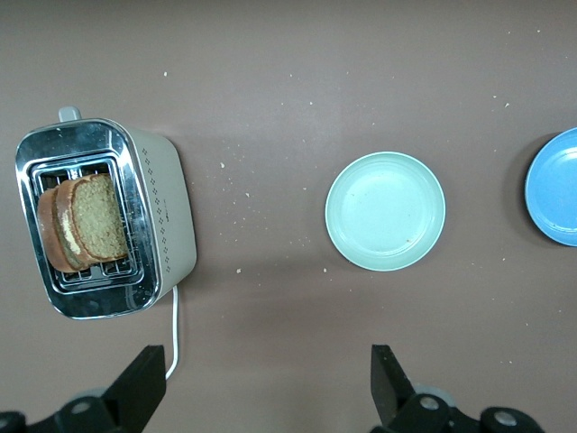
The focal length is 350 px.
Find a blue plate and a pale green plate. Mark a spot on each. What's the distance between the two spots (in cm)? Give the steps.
Blue plate: pixel (556, 188), depth ~ 57.4 cm
Pale green plate: pixel (386, 211), depth ~ 58.8 cm
Gap across the image ~ 28.3 cm
Depth gap = 58.8 - 57.4 = 1.4 cm
Total distance = sqrt(gap across the image**2 + depth gap**2) = sqrt(28.3**2 + 1.4**2) = 28.3 cm
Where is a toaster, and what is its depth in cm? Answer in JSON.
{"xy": [168, 217], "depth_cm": 48.8}
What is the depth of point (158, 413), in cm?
65.1
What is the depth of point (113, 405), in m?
0.11
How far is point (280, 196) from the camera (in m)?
0.60
